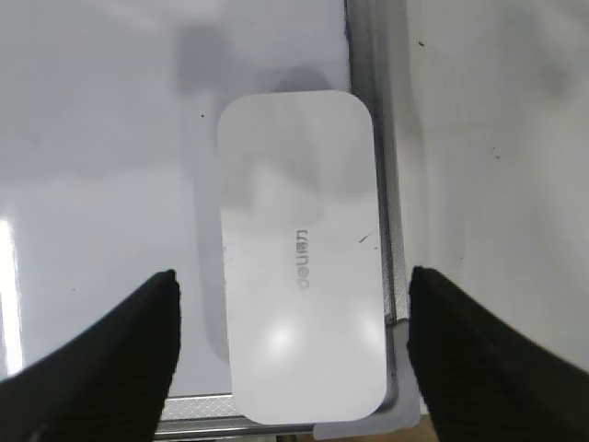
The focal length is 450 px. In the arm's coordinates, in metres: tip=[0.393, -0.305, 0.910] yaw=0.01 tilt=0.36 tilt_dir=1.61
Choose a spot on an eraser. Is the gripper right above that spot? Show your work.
Eraser: pixel (300, 254)
Where the gripper would land: (291, 263)
Offset right in the image ≈ 0.004 m
Offset up in the image ≈ 0.004 m
Image right, in the arm's axes = (cos(yaw), sin(yaw)) = (cos(0.01), sin(0.01)) = (1.000, 0.010)
Image up, in the arm's axes = (-sin(yaw), cos(yaw)) = (-0.010, 1.000)
Move = offset right × image right + offset up × image up = 0.004 × (1.000, 0.010) + 0.004 × (-0.010, 1.000) = (0.004, 0.004) m
Target = tip + move = (0.393, -0.305) + (0.004, 0.004) = (0.397, -0.301) m
Distance to move = √(0.004² + 0.004²) = 0.006 m
Lined up (within 0.02 m)? 0.006 < 0.02, so yes
